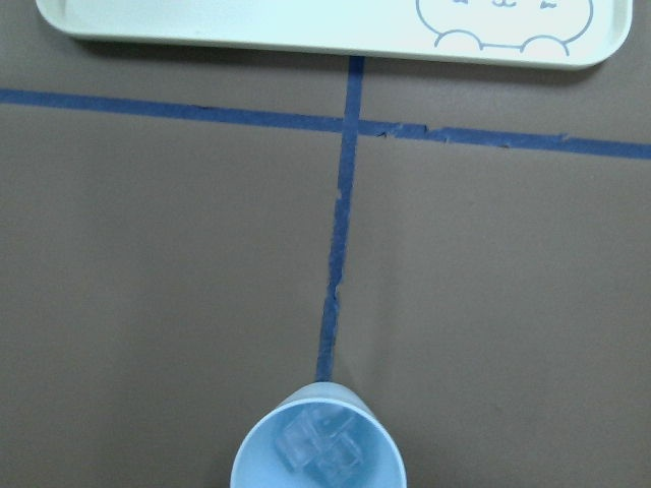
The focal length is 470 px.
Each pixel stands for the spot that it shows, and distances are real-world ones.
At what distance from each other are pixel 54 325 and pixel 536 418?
1.004 ft

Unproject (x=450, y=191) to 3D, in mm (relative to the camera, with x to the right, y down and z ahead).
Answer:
(78, -32, 297)

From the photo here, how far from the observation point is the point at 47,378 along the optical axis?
29.8 cm

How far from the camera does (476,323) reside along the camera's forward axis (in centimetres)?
29.0

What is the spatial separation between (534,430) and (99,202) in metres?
0.307

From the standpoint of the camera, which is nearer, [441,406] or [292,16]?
[441,406]

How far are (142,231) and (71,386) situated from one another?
10.8 cm

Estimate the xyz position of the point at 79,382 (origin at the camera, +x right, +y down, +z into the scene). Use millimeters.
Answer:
(-156, 89, 297)

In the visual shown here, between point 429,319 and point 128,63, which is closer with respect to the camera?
point 429,319

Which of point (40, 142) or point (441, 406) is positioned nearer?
point (441, 406)

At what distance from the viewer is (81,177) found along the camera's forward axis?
12.08 inches

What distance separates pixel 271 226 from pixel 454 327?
0.429ft

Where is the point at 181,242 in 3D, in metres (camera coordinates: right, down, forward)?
(-0.093, 0.000, 0.301)

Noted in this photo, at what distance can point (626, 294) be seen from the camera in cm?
28.8

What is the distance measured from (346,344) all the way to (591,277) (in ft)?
0.514

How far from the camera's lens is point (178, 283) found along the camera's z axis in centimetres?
29.9

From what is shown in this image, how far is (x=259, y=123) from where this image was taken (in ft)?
1.000

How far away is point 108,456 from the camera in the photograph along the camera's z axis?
0.960 ft

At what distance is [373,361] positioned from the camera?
0.291m

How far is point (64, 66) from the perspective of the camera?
313mm

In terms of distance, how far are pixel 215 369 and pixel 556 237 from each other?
0.749 feet
